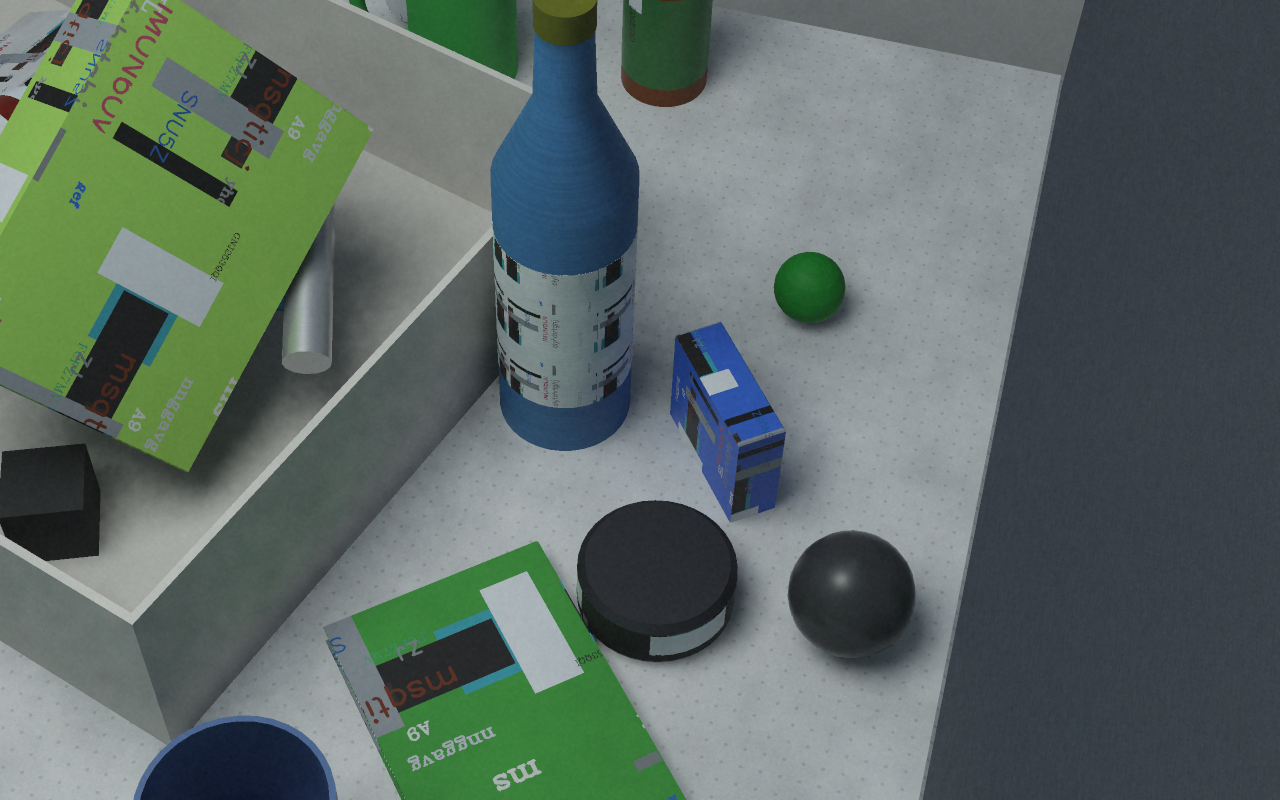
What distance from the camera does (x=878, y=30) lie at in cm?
159.6

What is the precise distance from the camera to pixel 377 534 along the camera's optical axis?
1072 mm

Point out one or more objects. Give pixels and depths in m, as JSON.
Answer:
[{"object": "box", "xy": [726, 421], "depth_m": 1.037}, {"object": "can", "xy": [656, 580], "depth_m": 1.017}]

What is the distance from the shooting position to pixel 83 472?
1035mm

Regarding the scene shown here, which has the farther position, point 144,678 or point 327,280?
point 327,280

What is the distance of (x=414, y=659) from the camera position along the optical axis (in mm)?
1007

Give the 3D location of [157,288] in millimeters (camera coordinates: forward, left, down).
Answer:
(1004, 249, -58)

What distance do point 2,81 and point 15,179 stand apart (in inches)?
8.88

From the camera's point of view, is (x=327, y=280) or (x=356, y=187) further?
(x=356, y=187)

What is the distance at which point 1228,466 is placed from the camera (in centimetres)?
200.2

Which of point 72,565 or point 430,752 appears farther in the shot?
point 72,565

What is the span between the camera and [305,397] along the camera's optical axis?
1126mm

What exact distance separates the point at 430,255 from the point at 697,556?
0.289 m

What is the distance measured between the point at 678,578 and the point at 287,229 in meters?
0.280

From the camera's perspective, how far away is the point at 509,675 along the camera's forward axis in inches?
39.49

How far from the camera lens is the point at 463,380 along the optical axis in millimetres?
1102

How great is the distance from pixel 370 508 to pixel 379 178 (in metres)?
0.262

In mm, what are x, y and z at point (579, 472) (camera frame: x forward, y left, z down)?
(1102, 34, 41)
